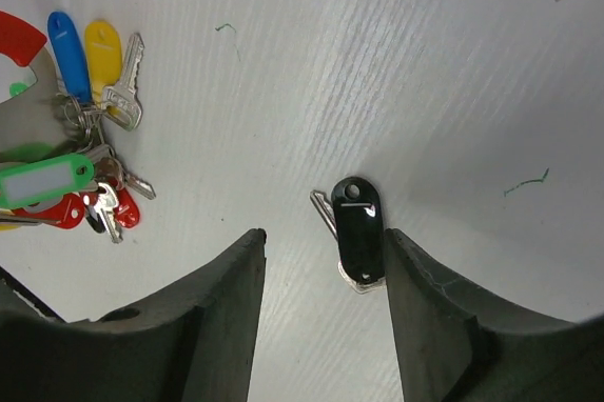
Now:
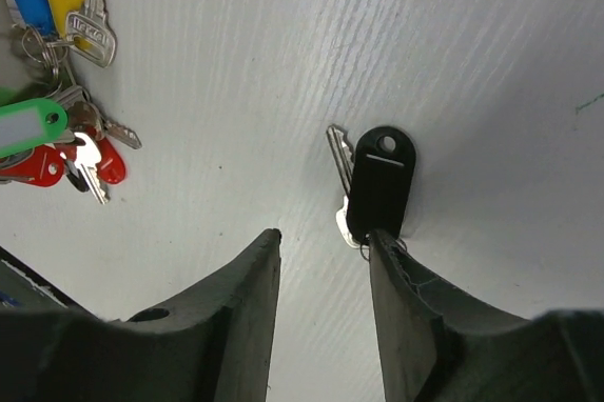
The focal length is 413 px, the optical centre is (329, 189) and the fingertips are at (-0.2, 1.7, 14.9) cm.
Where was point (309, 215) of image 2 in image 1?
[296, 264]
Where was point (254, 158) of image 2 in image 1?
[252, 214]
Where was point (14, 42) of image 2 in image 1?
[56, 107]
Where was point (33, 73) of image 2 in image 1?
[68, 132]
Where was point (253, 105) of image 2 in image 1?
[253, 171]
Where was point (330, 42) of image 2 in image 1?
[316, 127]
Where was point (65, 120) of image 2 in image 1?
[92, 172]
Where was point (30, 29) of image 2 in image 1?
[70, 98]
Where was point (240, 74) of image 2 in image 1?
[243, 145]
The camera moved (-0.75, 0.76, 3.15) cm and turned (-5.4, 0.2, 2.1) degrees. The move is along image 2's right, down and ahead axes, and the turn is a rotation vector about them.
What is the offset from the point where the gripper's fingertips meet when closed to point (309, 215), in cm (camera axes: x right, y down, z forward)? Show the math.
In image 1: (296, 264)
Lens distortion: small
Corrected for the turn = (296, 264) rotated by (5.4, -0.2, -2.1) degrees = (297, 226)
Shift in x = 297 - 309 = -12 px
Pixels from centre = 297 - 329 = -32 px
Depth = (focal length * move right - pixels from centre * move ahead) / shift = (413 * (-0.75) - (-32) * 3.15) / (-12) = (-309.75 - (-100.8)) / (-12) = -208.95 / (-12) = 17.4 cm
Right of the camera = (x - centre x) * depth / focal length = (309 - 329) * 17.4 / 413 = -0.8 cm
Down from the camera = (y - centre y) * depth / focal length = (215 - 189) * 17.4 / 413 = 1.1 cm
Offset = (right, down, depth) - fingertips = (-0.8, 1.1, 17.4) - (-0.2, 1.7, 14.9) = (-0.6, -0.6, 2.5) cm
Would closing now pinch that exact spot? no
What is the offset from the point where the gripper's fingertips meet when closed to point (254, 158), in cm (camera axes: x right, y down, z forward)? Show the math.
In image 1: (252, 214)
Lens distortion: small
Corrected for the turn = (252, 214) rotated by (5.4, -0.2, -2.1) degrees = (251, 178)
Shift in y = 178 - 158 = 20 px
Pixels from centre = 178 - 189 = -11 px
Depth = (focal length * move down - pixels from centre * move ahead) / shift = (413 * 0.76 - (-11) * 3.15) / 20 = (313.88 - (-34.65)) / 20 = 348.53 / 20 = 17.4 cm
Right of the camera = (x - centre x) * depth / focal length = (254 - 329) * 17.4 / 413 = -3.2 cm
Down from the camera = (y - centre y) * depth / focal length = (158 - 189) * 17.4 / 413 = -1.3 cm
Offset = (right, down, depth) - fingertips = (-3.2, -1.3, 17.4) - (-0.2, 1.7, 14.9) = (-3.0, -3.0, 2.5) cm
Would closing now pinch that exact spot? no
